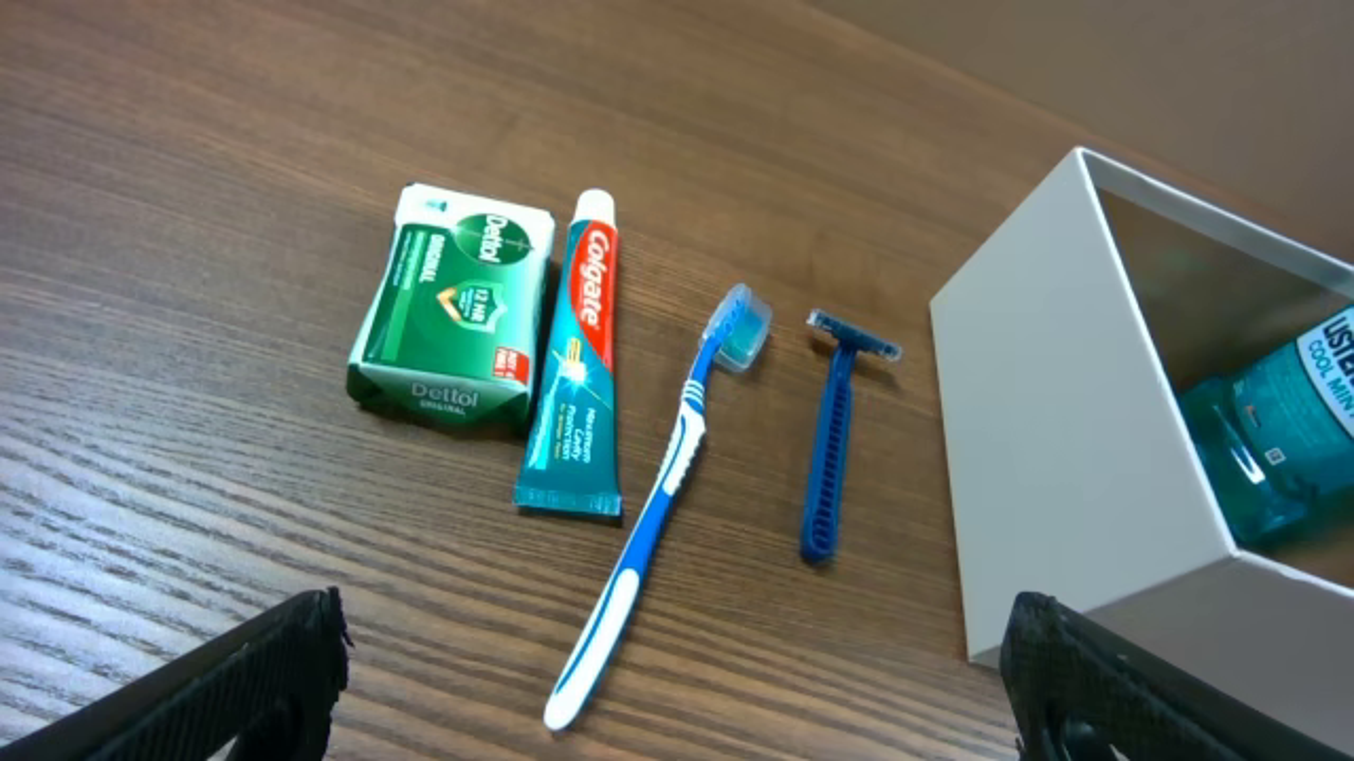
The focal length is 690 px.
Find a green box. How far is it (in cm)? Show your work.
Pixel: (445, 349)
Endpoints: (377, 293), (537, 324)
Size in pixels = √((537 - 377)² + (324 - 293)²) = 163 px
Actual size ≈ 5.1 cm
Depth = focal length · actual size / size in pixels = 690 · 5.1 / 163 = 21.6 cm
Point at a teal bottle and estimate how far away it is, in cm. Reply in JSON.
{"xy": [1266, 415], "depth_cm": 30.6}
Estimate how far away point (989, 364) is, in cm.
28.6
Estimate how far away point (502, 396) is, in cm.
21.7
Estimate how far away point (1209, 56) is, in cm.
53.4
